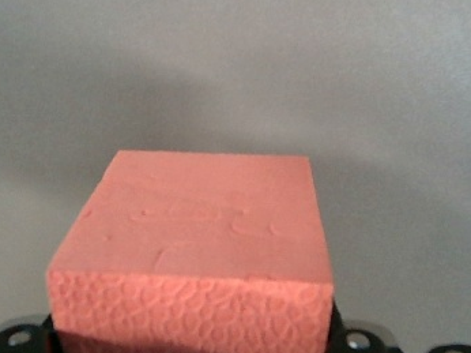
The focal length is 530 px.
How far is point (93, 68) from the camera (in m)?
0.241
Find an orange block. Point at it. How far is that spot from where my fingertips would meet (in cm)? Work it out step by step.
Where the fingertips would meet: at (203, 306), depth ≈ 16.4 cm
Orange block: at (192, 274), depth ≈ 10.7 cm
Ahead = object depth − fingertip depth = 10.7 − 16.4 = -5.7 cm
Right of the fingertips ≈ 0.1 cm
Down from the fingertips ≈ -2.8 cm
Distance = √(ahead² + right² + down²) = √((-5.7)² + 0.1² + (-2.8)²) = 6.4 cm
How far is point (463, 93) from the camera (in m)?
0.234
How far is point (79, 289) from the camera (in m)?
0.110
